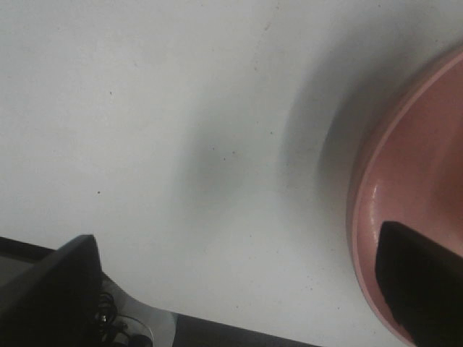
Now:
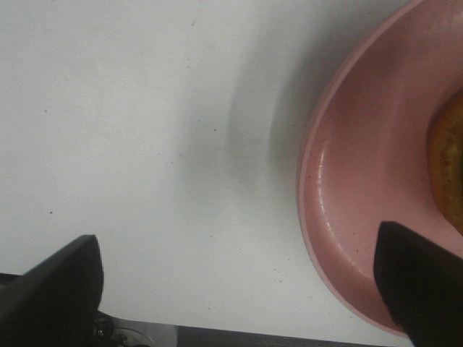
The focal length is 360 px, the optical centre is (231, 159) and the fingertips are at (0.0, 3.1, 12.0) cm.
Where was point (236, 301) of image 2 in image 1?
[263, 302]
